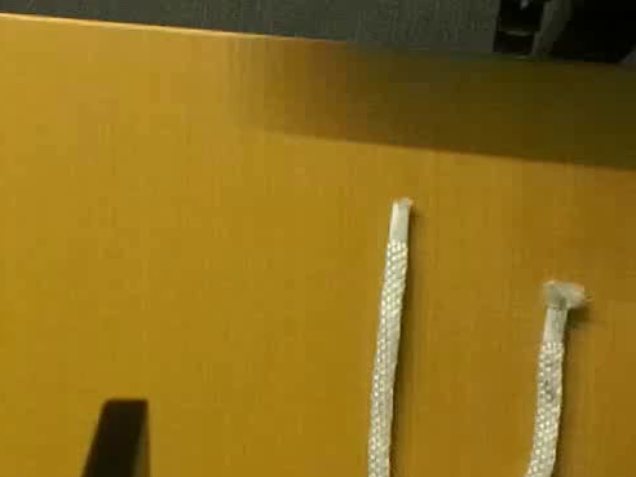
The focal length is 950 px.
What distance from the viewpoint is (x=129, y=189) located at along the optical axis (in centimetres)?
62.9

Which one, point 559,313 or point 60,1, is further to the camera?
point 60,1

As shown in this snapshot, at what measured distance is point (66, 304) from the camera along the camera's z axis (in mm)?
633

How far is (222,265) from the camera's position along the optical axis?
61.9 cm

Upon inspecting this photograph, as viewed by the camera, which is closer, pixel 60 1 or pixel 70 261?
pixel 70 261

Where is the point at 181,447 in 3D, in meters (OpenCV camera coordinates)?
(-0.092, 0.140, 0.621)

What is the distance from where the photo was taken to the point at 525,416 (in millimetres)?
594

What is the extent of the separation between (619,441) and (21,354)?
393 mm

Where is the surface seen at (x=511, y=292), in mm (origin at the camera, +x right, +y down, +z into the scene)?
(117, 34, 597)

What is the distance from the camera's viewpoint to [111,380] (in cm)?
62.8

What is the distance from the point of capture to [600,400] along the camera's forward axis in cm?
58.9

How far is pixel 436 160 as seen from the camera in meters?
0.605

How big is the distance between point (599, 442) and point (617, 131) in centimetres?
18.8

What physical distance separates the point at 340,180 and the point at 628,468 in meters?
0.249

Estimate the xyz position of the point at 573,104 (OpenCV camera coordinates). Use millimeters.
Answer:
(152, -80, 596)

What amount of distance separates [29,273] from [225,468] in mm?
190

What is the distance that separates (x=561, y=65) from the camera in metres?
0.598

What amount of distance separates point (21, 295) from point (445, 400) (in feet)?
0.962

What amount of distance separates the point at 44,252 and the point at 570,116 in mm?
350

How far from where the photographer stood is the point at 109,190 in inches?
24.83

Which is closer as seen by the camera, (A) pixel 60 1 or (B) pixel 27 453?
(B) pixel 27 453
